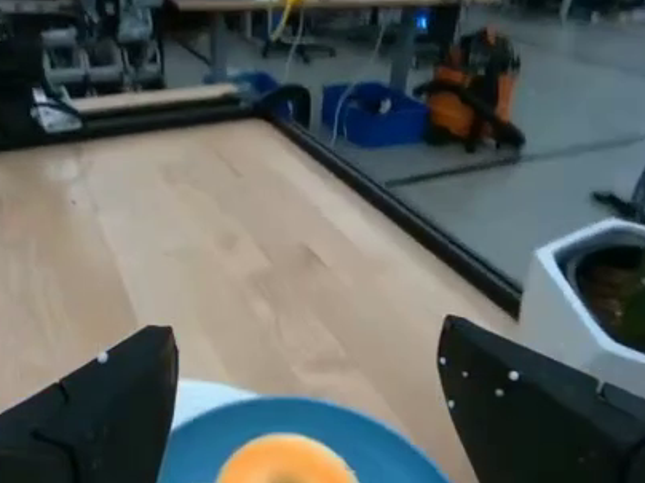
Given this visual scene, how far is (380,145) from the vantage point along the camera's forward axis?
2808mm

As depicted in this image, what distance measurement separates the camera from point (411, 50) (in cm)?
319.7

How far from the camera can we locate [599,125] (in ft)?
11.35

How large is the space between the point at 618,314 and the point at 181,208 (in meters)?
0.42

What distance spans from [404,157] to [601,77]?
255.5 cm

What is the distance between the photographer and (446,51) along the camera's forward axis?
3061 mm

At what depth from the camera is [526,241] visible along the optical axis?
218.8 cm

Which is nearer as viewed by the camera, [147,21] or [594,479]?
[594,479]

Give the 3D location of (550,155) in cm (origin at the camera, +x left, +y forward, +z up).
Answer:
(-122.2, 296.7, 46.7)

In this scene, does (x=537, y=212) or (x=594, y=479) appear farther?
(x=537, y=212)

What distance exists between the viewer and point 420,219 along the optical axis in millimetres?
563

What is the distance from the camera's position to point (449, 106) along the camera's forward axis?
2.88 meters

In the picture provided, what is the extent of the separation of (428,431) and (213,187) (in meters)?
0.38

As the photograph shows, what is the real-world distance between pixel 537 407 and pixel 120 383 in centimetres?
6.0

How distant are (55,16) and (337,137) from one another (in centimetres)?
239.1

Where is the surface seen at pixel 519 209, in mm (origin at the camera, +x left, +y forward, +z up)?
(-868, 2418, 141)

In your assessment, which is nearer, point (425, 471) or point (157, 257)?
point (425, 471)

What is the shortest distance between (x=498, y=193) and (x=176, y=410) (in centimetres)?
238.8

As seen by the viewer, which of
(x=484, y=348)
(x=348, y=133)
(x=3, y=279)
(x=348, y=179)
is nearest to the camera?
(x=484, y=348)

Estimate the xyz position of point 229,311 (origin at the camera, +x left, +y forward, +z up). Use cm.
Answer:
(7.9, 42.6, -5.9)

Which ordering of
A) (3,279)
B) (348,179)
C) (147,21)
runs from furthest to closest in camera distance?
(147,21)
(348,179)
(3,279)

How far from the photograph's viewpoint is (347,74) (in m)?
3.44

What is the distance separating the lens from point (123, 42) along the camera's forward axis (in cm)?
200.8
